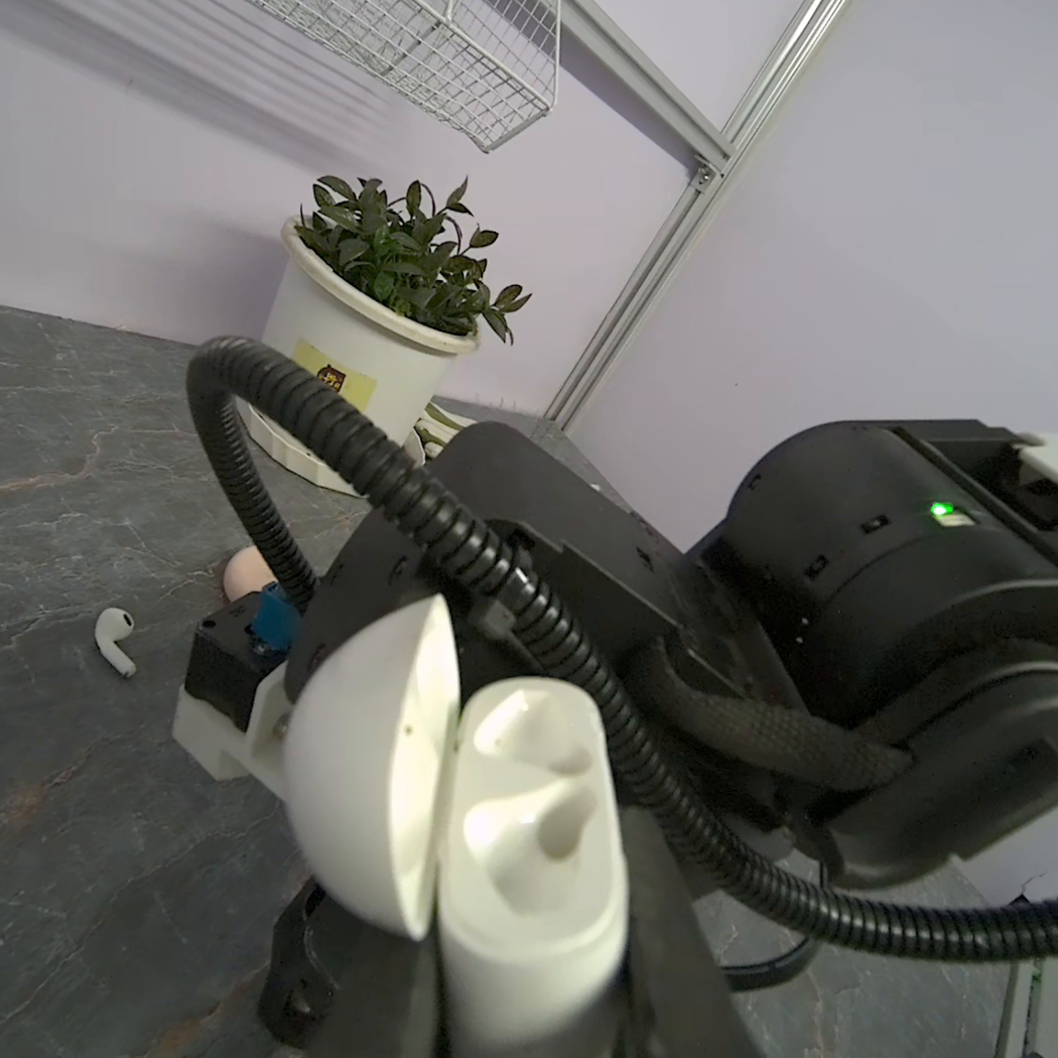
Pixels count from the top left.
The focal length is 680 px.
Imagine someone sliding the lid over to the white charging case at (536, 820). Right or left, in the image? Right
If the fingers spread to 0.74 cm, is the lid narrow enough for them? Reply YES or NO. NO
